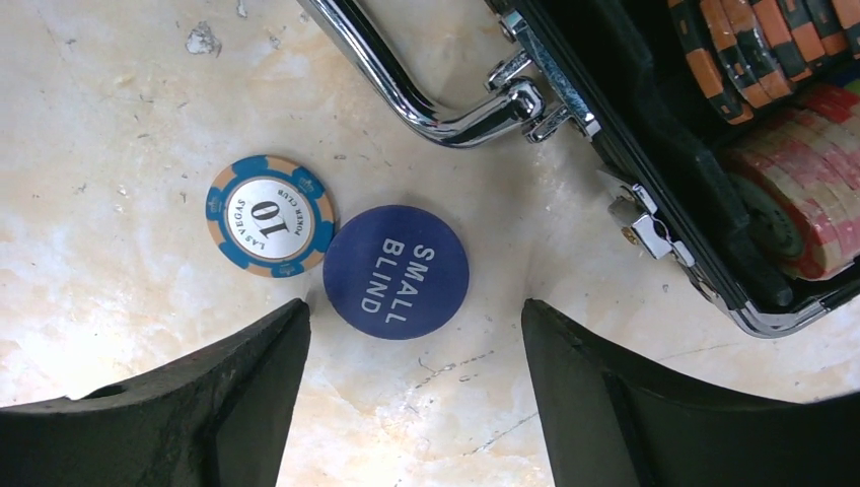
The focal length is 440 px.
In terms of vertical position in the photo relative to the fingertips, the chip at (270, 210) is further up.
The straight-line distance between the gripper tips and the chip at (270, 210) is 0.06 m.
